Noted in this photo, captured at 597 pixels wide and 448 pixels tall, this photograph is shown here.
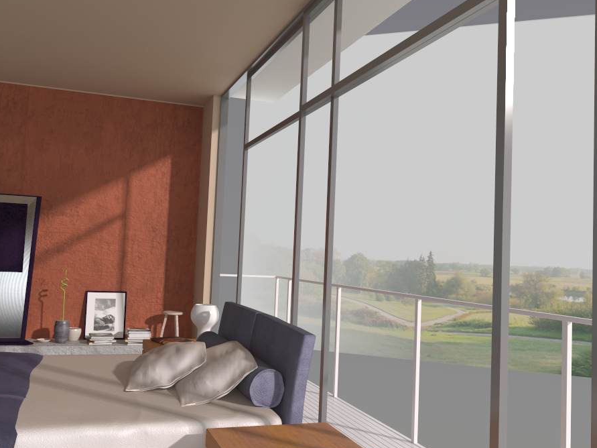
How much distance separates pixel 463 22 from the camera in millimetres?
2628

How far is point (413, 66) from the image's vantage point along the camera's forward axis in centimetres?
2328

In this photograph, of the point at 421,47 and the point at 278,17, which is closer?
the point at 421,47

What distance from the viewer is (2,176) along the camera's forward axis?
21.6 ft

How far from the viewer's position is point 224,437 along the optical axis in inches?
95.6

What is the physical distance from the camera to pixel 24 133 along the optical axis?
6.69 meters

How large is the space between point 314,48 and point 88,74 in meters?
2.59

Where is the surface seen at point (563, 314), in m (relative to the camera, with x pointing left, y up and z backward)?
(-9.23, -3.14, -20.99)

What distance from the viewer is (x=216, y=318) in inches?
183

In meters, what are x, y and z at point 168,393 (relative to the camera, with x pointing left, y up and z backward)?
(0.68, -0.89, -3.12)

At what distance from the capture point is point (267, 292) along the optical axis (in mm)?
24647

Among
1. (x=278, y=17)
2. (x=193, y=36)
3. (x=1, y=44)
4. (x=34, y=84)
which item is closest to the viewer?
(x=278, y=17)

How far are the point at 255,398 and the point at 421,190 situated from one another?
20642 millimetres

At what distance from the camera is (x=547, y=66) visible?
71.2 ft

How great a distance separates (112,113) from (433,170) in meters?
17.4

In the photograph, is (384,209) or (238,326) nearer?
(238,326)

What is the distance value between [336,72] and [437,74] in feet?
66.6

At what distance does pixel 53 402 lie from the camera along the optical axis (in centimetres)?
282

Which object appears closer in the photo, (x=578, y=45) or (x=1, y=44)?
(x=1, y=44)

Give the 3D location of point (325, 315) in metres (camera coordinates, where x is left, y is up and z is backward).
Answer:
(-0.17, -0.58, -3.81)

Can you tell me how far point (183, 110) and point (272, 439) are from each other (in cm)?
557

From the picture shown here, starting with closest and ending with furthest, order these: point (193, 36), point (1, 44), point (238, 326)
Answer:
point (238, 326) → point (193, 36) → point (1, 44)

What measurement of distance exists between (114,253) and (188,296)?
103 centimetres
